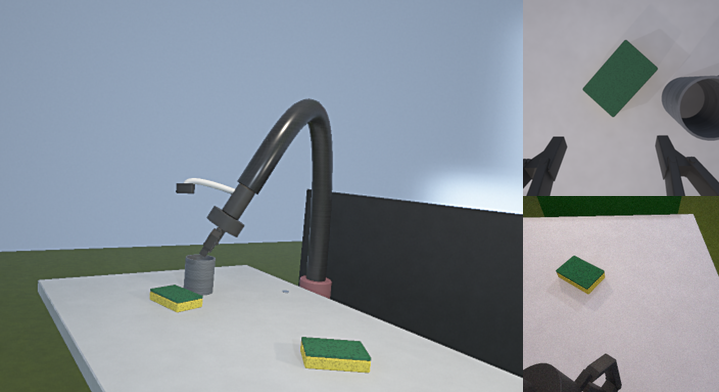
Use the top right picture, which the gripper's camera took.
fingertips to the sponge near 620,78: 11.2 cm
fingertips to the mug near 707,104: 17.8 cm
